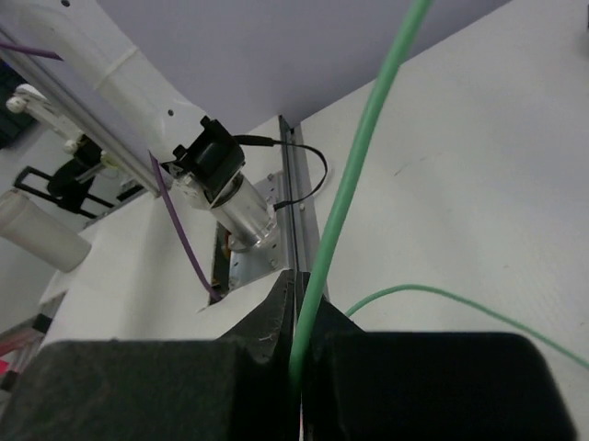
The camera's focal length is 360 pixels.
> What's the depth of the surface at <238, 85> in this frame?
674 mm
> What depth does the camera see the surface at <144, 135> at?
372 mm
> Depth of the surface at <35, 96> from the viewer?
1248 mm
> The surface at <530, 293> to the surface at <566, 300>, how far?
23 mm
